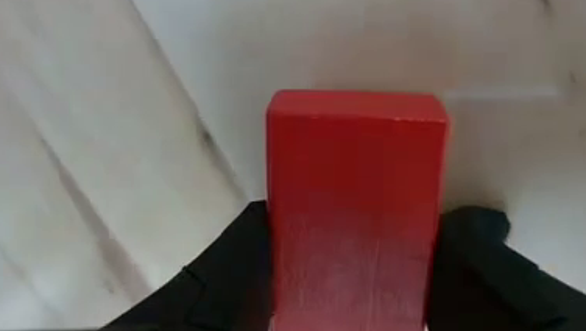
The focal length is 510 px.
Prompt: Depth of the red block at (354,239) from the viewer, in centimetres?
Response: 9.3cm

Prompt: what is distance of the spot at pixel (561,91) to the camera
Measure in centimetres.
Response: 9.1cm

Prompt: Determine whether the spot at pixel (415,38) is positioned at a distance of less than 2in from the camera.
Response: nope

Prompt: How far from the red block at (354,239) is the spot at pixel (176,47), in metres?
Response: 0.056m

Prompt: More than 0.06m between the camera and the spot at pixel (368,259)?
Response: yep

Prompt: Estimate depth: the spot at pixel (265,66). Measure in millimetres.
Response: 106mm

